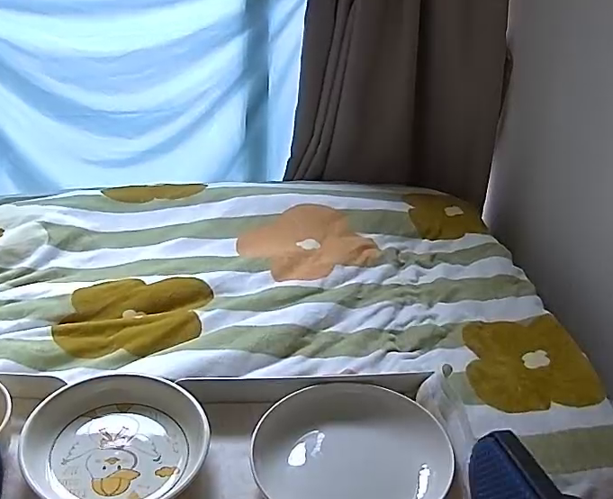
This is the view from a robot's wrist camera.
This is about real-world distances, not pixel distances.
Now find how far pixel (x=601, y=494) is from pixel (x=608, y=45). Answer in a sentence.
The actual distance between pixel (x=608, y=45) and pixel (x=601, y=494) is close to 0.814 meters.

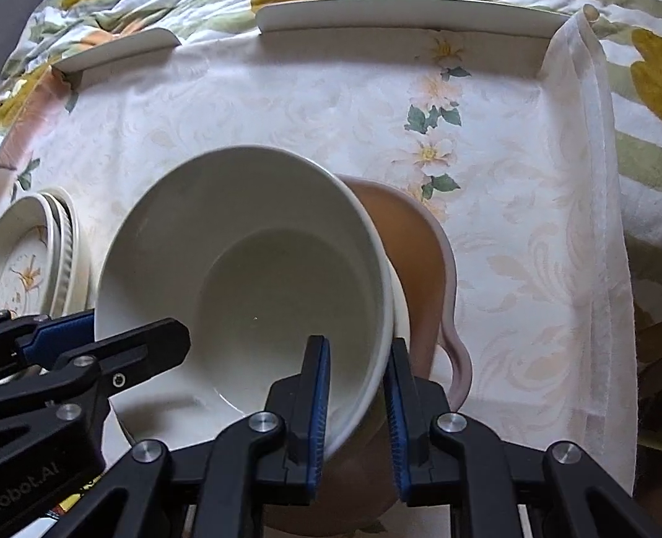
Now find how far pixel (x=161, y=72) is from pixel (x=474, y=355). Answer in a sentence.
The actual distance between pixel (x=474, y=355) and pixel (x=161, y=72) is close to 0.372 meters.

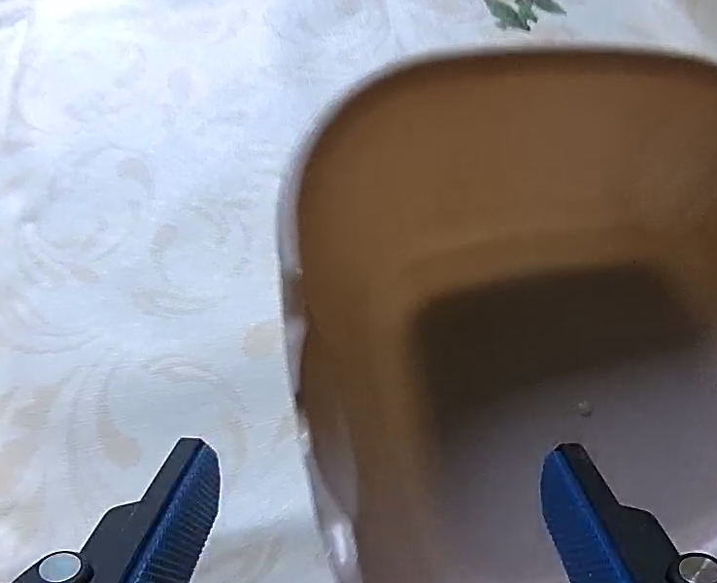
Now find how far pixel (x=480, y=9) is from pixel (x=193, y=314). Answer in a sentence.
The actual distance between pixel (x=193, y=314) and pixel (x=480, y=9) is close to 0.164 meters.

